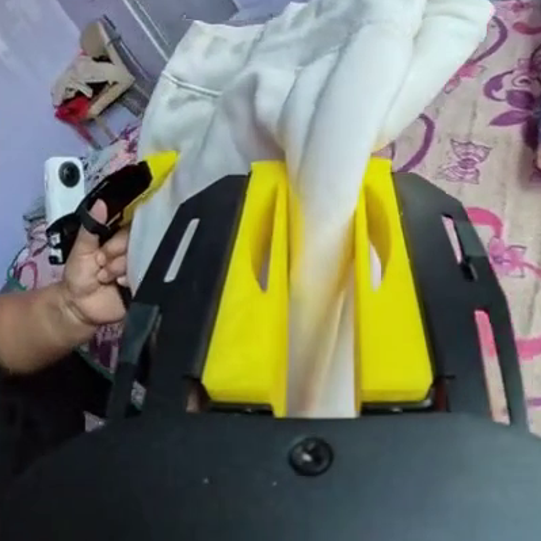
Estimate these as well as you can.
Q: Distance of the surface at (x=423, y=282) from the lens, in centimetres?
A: It's about 7.8 centimetres away.
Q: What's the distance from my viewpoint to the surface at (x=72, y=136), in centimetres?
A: Around 260.6 centimetres.
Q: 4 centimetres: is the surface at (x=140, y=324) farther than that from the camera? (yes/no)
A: yes
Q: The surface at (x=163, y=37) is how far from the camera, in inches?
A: The camera is 81.3 inches from the surface at (x=163, y=37).
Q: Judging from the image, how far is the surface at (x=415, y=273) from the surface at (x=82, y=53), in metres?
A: Approximately 3.229 metres.
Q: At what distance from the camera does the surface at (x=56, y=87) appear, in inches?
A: 92.9 inches.
